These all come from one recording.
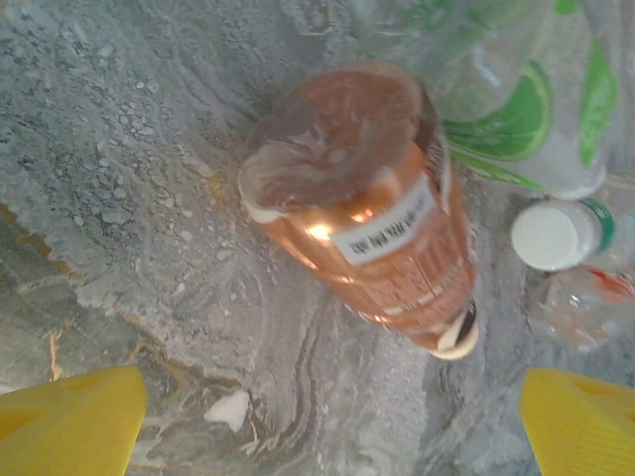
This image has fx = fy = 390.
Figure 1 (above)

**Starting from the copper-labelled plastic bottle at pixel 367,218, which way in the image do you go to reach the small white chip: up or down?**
down

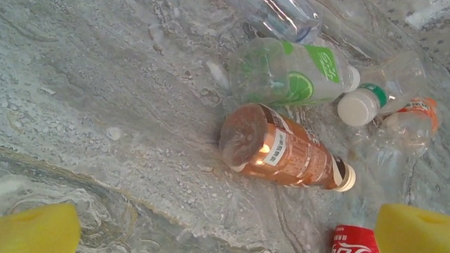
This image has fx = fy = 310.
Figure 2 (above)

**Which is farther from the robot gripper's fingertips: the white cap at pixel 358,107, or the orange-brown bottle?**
white cap

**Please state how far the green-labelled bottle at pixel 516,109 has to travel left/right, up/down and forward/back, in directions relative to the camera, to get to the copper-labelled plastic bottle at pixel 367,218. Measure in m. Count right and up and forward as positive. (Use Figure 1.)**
(-0.05, -0.04, -0.03)

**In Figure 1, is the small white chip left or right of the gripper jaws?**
left

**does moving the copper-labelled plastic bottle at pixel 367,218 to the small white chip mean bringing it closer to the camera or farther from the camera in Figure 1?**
farther

